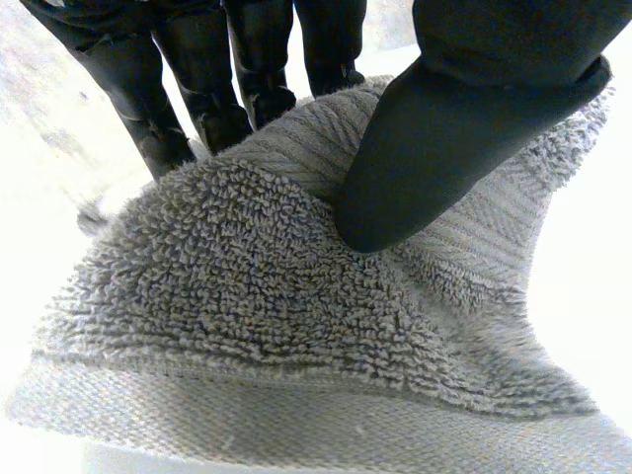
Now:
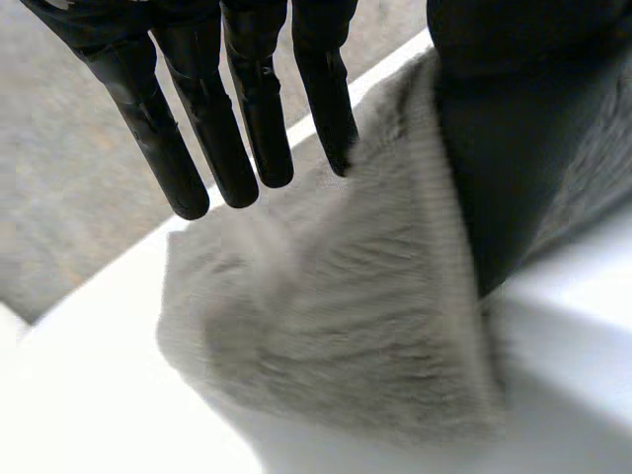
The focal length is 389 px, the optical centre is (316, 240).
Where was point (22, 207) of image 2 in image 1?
out of view
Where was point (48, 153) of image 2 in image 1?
out of view
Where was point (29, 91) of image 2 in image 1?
out of view
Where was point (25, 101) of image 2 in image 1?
out of view
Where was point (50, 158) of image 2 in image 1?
out of view
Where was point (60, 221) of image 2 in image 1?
out of view
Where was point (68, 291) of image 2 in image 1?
out of view
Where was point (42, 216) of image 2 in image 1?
out of view
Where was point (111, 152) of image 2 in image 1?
out of view
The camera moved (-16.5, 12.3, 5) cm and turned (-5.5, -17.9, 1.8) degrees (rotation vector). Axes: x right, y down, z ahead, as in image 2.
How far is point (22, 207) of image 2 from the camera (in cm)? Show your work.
In image 1: out of view, so can't triangulate
Estimated depth ≈ 54.5 cm
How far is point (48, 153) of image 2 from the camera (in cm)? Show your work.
In image 1: out of view, so can't triangulate
Estimated depth ≈ 54.4 cm
